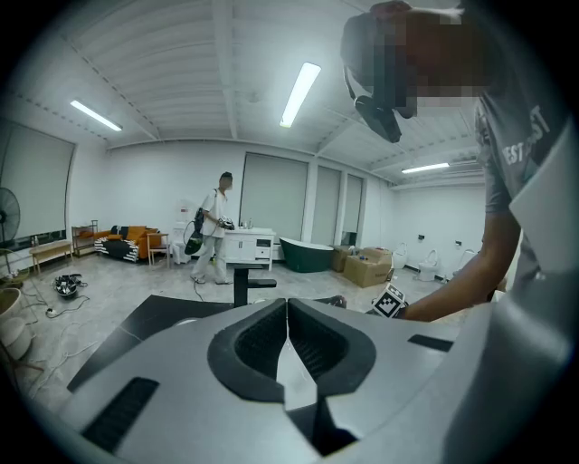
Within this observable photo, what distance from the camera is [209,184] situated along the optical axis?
8.715ft

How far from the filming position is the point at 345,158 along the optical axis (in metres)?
3.147

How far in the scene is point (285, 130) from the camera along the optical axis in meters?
2.379

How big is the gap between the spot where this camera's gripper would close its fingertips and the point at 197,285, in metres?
2.226

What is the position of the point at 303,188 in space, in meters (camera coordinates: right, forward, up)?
(0.413, 3.338, 1.098)

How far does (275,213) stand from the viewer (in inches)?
126.55

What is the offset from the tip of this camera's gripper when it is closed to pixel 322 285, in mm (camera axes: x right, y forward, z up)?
(619, 2177, -894)

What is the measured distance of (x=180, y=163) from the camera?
238.5 centimetres

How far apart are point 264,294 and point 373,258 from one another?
216.0cm

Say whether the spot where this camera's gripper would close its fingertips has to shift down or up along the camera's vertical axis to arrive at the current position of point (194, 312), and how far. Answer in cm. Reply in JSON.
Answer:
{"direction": "down", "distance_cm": 26.9}

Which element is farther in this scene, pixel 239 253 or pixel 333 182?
pixel 333 182

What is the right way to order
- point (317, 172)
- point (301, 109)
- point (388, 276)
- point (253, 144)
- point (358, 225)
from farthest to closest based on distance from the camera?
point (358, 225) → point (317, 172) → point (253, 144) → point (388, 276) → point (301, 109)

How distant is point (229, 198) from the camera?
111.35 inches

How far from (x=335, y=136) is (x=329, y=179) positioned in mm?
1353

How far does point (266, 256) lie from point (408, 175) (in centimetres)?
482.8

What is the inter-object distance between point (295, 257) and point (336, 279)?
3.147 ft

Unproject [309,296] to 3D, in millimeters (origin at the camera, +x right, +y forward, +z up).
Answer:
(340, 1919, -964)

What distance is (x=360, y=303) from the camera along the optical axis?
1.773 meters

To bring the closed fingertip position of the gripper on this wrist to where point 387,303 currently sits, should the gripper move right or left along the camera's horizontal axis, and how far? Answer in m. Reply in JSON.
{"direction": "right", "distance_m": 0.261}

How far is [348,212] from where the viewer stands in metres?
3.799

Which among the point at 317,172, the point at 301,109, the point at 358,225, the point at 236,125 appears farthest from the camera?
the point at 358,225

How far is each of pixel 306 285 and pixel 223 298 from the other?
1358mm

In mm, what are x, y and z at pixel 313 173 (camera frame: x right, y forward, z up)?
(666, 3261, 1491)

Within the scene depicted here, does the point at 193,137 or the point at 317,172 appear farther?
the point at 317,172

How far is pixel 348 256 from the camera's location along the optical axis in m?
2.760

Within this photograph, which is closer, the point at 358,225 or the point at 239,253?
the point at 239,253

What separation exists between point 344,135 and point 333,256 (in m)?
2.578
